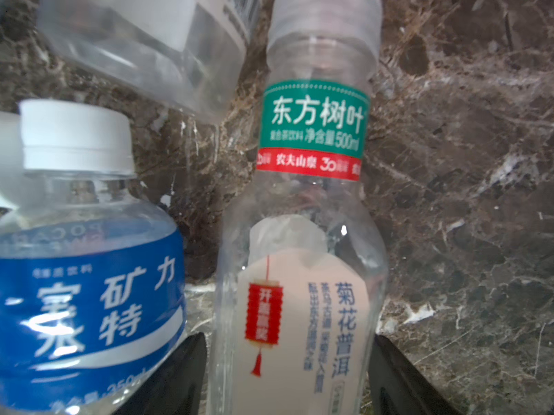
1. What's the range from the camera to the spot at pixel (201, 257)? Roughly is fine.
roughly 13 centimeters
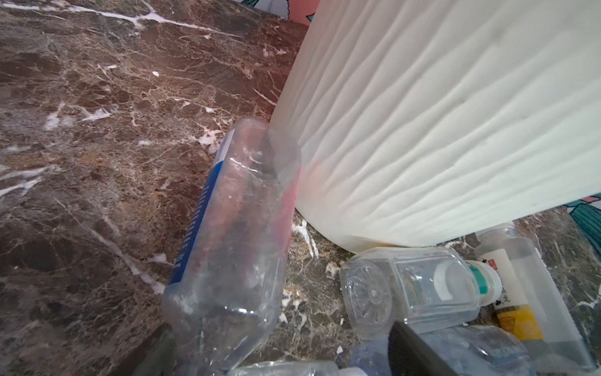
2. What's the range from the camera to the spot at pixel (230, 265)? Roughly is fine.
roughly 14 centimeters
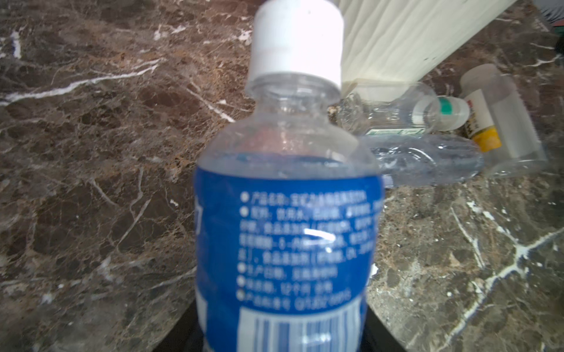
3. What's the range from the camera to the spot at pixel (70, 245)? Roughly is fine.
roughly 18 centimeters
